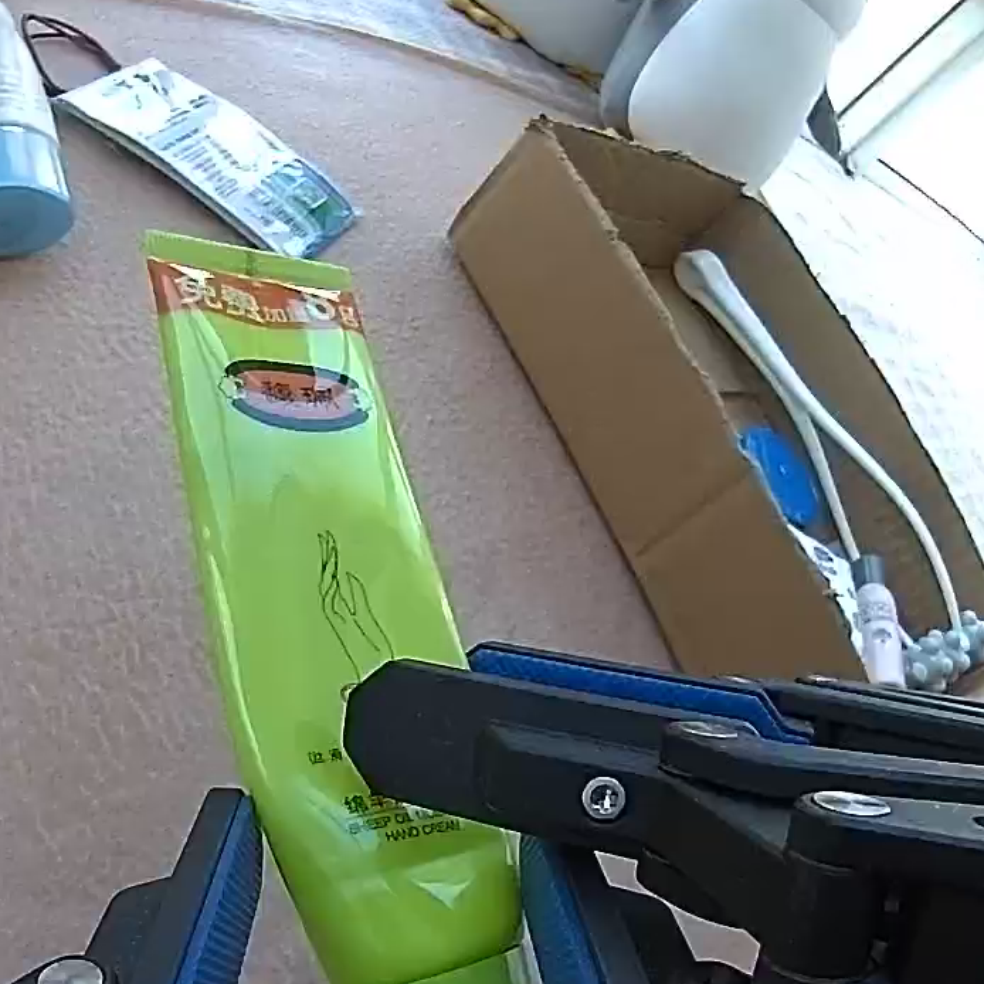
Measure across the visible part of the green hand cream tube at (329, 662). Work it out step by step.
True size ≈ 3.9 cm
Edge pixels: (221, 690), (458, 629)
Apparent size = sqrt((458 - 221)^2 + (690 - 629)^2) = 245 px
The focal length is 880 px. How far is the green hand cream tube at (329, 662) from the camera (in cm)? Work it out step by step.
Distance from the camera = focal length * true size / apparent size = 880 * 3.9 / 245 = 14.0 cm
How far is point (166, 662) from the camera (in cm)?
20.0
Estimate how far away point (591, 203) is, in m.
0.270
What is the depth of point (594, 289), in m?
0.276
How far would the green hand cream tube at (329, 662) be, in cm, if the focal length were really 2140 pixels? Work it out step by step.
Distance from the camera = focal length * true size / apparent size = 2140 * 3.9 / 245 = 34.1 cm
